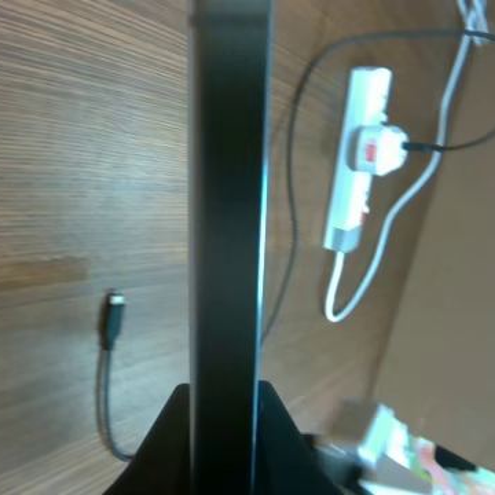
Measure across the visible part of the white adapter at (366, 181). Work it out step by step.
True size ≈ 20.2 cm
Edge pixels: (356, 245), (386, 69)
Size in pixels = √((386 - 356)² + (245 - 69)²) = 179 px
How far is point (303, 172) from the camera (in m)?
0.447
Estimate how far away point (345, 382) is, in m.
0.776
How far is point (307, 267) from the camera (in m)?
0.519
